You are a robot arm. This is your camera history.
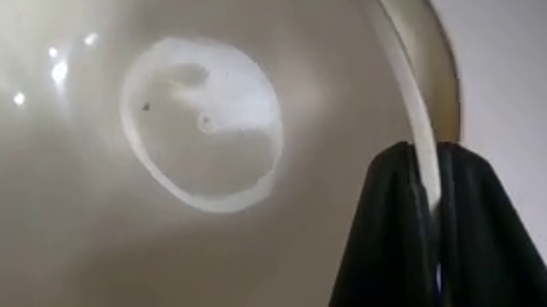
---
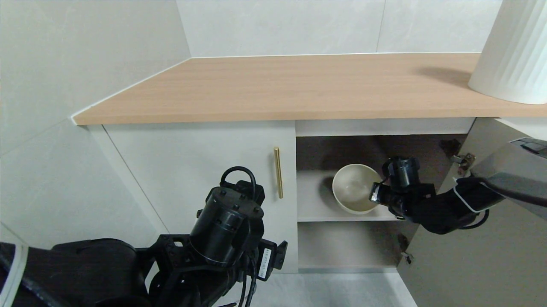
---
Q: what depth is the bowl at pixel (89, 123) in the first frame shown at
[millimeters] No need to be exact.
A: 209
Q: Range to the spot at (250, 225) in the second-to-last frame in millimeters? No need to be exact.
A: 197
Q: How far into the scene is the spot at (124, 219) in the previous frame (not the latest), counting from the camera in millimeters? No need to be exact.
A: 208
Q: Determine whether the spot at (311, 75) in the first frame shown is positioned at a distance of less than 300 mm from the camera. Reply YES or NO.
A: YES
